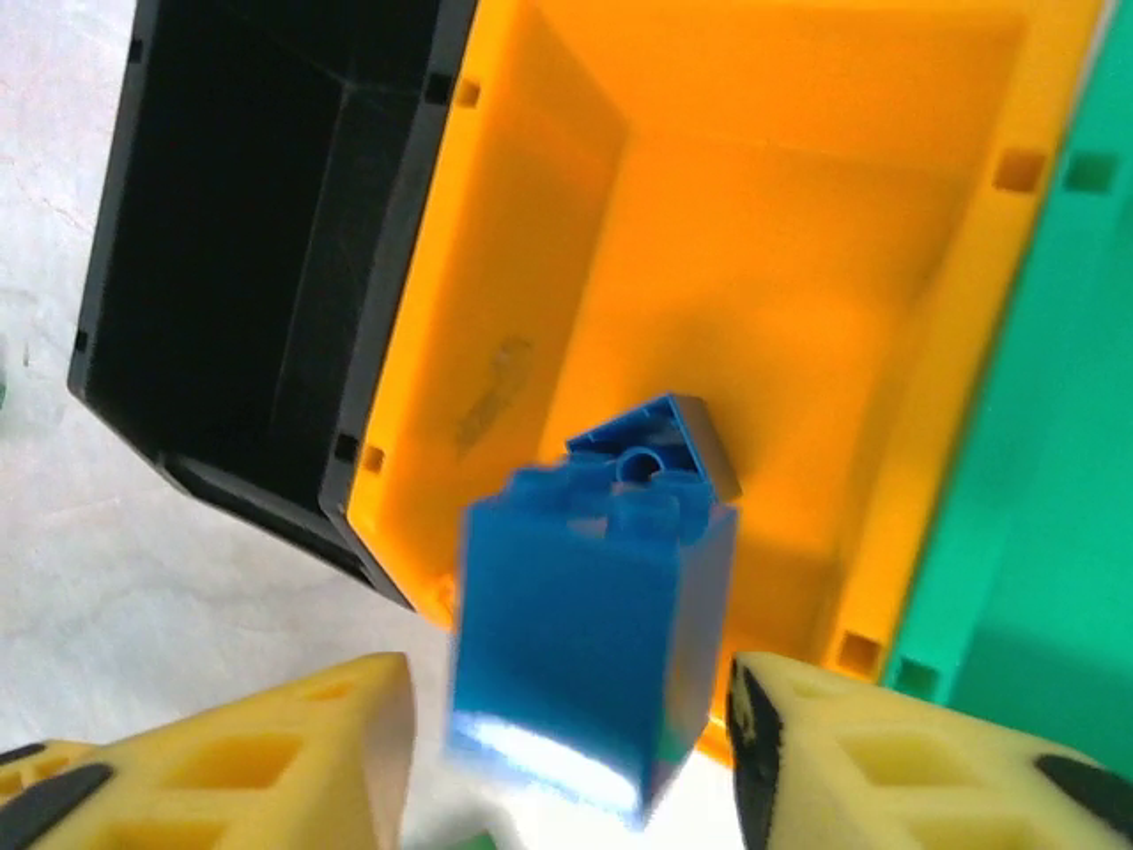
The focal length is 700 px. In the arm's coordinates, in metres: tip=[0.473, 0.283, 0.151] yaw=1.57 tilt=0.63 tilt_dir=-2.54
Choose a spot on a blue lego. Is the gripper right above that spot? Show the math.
Blue lego: at (662, 434)
Where the gripper would land: (576, 683)
Offset right in the picture: about -0.010 m, ignoring height (the point only appears right of the landing spot because of the viewpoint)
Offset up in the picture: about 0.037 m
Picture right, in the arm's axes = (cos(yaw), sin(yaw)) = (cos(1.57), sin(1.57)) = (0.001, 1.000)
Picture up, in the arm's axes = (-sin(yaw), cos(yaw)) = (-1.000, 0.001)
Move = offset right * picture right + offset up * picture up = -0.010 * (0.001, 1.000) + 0.037 * (-1.000, 0.001) = (-0.037, -0.010) m
Goal = tip + move = (0.473, 0.283) + (-0.037, -0.010) = (0.436, 0.273) m
Distance to move = sqrt((-0.037)^2 + (-0.010)^2) = 0.038 m
Lined up (within 0.02 m)? 0.038 >= 0.02, so no
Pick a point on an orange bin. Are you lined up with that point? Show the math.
Orange bin: at (756, 208)
Where the gripper would land: (576, 683)
Offset right in the picture: about 0.012 m
Offset up in the picture: about 0.104 m
Picture right, in the arm's axes = (cos(yaw), sin(yaw)) = (cos(1.57), sin(1.57)) = (0.001, 1.000)
Picture up, in the arm's axes = (-sin(yaw), cos(yaw)) = (-1.000, 0.001)
Move = offset right * picture right + offset up * picture up = 0.012 * (0.001, 1.000) + 0.104 * (-1.000, 0.001) = (-0.104, 0.012) m
Goal = tip + move = (0.473, 0.283) + (-0.104, 0.012) = (0.369, 0.295) m
Distance to move = sqrt((-0.104)^2 + 0.012^2) = 0.105 m
Lined up (within 0.02 m)? 0.105 >= 0.02, so no
